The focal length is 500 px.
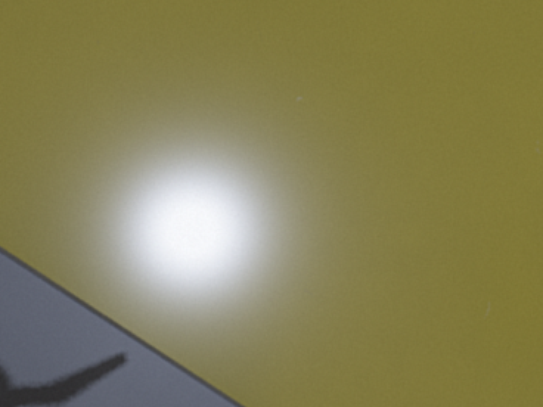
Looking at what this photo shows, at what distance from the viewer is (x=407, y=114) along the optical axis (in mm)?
401

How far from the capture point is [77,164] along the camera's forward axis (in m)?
0.291

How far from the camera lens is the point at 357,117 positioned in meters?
0.381

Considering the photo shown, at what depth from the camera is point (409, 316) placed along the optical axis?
384 mm

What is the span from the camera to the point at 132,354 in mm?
248

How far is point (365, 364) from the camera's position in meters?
0.364

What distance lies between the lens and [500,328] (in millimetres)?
419

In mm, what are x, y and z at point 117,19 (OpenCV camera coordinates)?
(-99, -118, 310)

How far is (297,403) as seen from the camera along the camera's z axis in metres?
0.339
